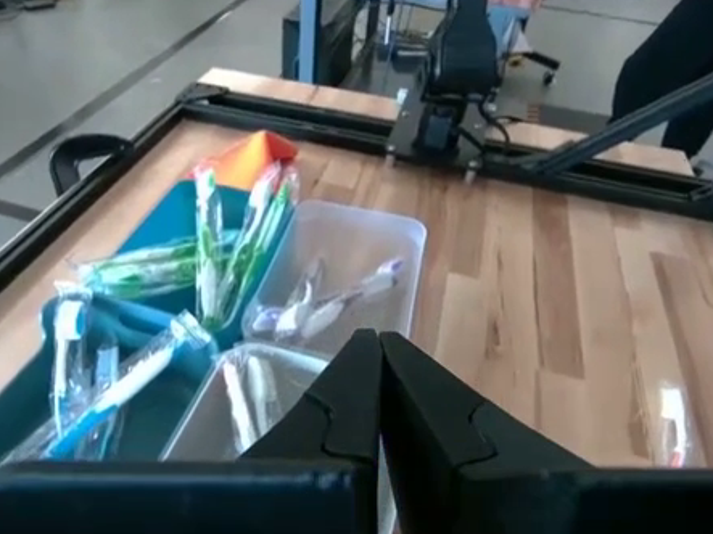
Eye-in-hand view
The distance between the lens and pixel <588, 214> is 2.2 feet.
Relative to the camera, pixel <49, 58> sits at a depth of 9.5 feet.
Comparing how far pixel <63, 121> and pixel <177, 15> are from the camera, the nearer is pixel <63, 121>.
